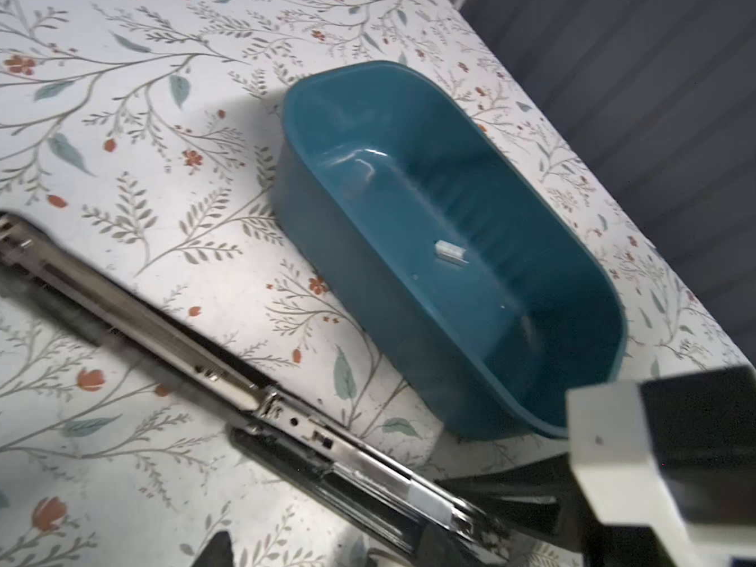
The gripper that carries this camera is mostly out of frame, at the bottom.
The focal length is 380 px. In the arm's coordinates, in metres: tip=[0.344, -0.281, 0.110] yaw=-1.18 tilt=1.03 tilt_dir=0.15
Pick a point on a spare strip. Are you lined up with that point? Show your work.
Spare strip: at (449, 252)
Where the gripper would land if it went straight down: (245, 559)
Error right in the picture ≈ 0.142 m
Error up in the picture ≈ 0.201 m
Picture right, in the arm's axes = (cos(yaw), sin(yaw)) = (cos(-1.18), sin(-1.18)) = (0.381, -0.925)
Picture up, in the arm's axes = (-sin(yaw), cos(yaw)) = (0.925, 0.381)
Move = error right * picture right + error up * picture up = 0.142 * (0.381, -0.925) + 0.201 * (0.925, 0.381) = (0.240, -0.055) m
New position = tip + move = (0.344, -0.281) + (0.240, -0.055) = (0.584, -0.336) m
Length of the move = sqrt(0.240^2 + (-0.055)^2) = 0.246 m
Lined up (within 0.02 m)? 0.246 >= 0.02, so no
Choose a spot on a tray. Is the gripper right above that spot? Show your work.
Tray: at (369, 324)
Where the gripper would land if it went straight down: (245, 559)
Error right in the picture ≈ 0.062 m
Error up in the picture ≈ 0.118 m
Picture right, in the arm's axes = (cos(yaw), sin(yaw)) = (cos(-1.18), sin(-1.18)) = (0.381, -0.925)
Picture up, in the arm's axes = (-sin(yaw), cos(yaw)) = (0.925, 0.381)
Move = error right * picture right + error up * picture up = 0.062 * (0.381, -0.925) + 0.118 * (0.925, 0.381) = (0.133, -0.012) m
New position = tip + move = (0.344, -0.281) + (0.133, -0.012) = (0.477, -0.293) m
Length of the move = sqrt(0.133^2 + (-0.012)^2) = 0.134 m
Lined up (within 0.02 m)? 0.134 >= 0.02, so no
